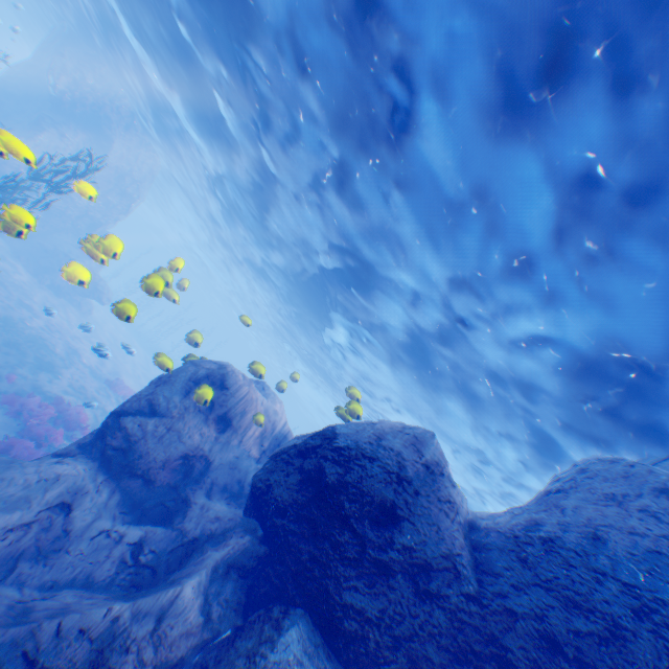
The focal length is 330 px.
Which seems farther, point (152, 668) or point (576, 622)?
point (152, 668)

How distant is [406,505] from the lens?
573 cm

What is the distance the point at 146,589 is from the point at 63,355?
16654 mm

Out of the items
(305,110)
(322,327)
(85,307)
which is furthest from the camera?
(85,307)

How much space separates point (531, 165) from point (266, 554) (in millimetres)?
8897

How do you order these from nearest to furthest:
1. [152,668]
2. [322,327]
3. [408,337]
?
[152,668] → [408,337] → [322,327]

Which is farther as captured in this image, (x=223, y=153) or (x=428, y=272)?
(x=223, y=153)

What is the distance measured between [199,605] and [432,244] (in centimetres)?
959

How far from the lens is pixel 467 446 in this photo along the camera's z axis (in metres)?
16.9

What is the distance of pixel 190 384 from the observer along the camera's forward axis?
8773 millimetres

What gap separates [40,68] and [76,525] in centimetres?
3296

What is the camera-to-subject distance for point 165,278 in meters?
9.52

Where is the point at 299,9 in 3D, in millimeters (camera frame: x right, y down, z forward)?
(-832, -7709, 7945)

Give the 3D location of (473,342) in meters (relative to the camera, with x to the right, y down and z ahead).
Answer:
(4.56, 0.26, 11.02)

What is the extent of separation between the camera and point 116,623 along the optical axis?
4895 mm

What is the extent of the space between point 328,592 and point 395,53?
999 centimetres

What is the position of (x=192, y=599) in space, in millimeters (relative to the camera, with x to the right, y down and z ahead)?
(-2339, 4376, 5523)

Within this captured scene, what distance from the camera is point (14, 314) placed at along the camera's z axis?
55.7 ft

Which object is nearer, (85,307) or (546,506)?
(546,506)

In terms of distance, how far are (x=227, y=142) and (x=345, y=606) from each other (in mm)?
17853

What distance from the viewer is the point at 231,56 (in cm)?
1123

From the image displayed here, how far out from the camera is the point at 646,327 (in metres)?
6.46

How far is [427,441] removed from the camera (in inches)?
253
